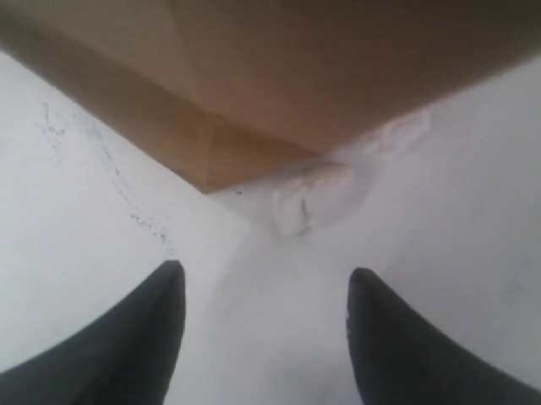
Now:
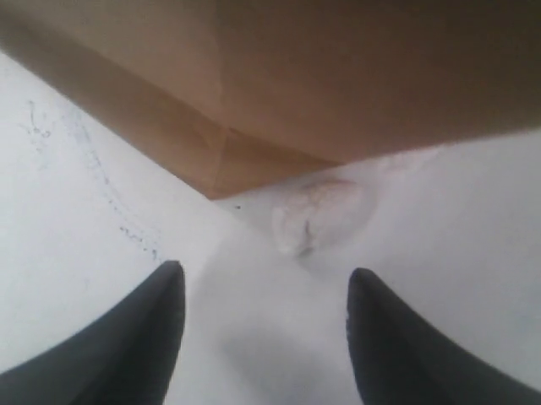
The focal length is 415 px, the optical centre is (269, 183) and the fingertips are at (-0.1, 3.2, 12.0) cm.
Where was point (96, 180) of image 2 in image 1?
[108, 172]
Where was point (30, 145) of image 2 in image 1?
[45, 143]
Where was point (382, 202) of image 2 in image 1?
[372, 182]
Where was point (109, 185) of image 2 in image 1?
[119, 176]
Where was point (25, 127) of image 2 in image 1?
[41, 126]
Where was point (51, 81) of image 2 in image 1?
[56, 82]
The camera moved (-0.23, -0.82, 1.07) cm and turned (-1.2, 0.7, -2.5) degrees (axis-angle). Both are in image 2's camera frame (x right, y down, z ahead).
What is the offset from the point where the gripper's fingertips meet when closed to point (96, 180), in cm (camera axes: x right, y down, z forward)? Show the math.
Match in image 1: (108, 172)
Lens distortion: small
With the camera's turn undone = (108, 172) rotated by (1.2, -0.7, 2.5) degrees = (103, 156)
Disparity in y = 156 - 180 = -24 px
Pixels from centre = 156 - 183 = -27 px
Depth = (focal length · move down - pixels from centre · move ahead) / disparity = (415 · (-0.82) - (-27) · 1.07) / (-24) = (-340.3 - (-28.89)) / (-24) = -311.41 / (-24) = 13.0 cm
Right of the camera = (x - centre x) · depth / focal length = (96 - 269) · 13.0 / 415 = -5.4 cm
Down from the camera = (y - centre y) · depth / focal length = (180 - 183) · 13.0 / 415 = -0.1 cm
Offset = (right, down, depth) - fingertips = (-5.4, -0.1, 13.0) - (-0.1, 3.2, 12.0) = (-5.3, -3.3, 1.0) cm
Would the fingertips close on that exact spot? no
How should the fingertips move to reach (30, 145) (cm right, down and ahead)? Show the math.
Match in image 1: (45, 143)
Lens distortion: small
With the camera's turn undone = (45, 143) rotated by (1.2, -0.7, 2.5) degrees = (40, 124)
Disparity in y = 124 - 145 = -21 px
Pixels from centre = 124 - 183 = -59 px
Depth = (focal length · move down - pixels from centre · move ahead) / disparity = (415 · (-0.82) - (-59) · 1.07) / (-21) = (-340.3 - (-63.13)) / (-21) = -277.17 / (-21) = 13.2 cm
Right of the camera = (x - centre x) · depth / focal length = (30 - 269) · 13.2 / 415 = -7.6 cm
Down from the camera = (y - centre y) · depth / focal length = (145 - 183) · 13.2 / 415 = -1.2 cm
Offset = (right, down, depth) - fingertips = (-7.6, -1.2, 13.2) - (-0.1, 3.2, 12.0) = (-7.5, -4.4, 1.2) cm
Would the fingertips close on that exact spot? no
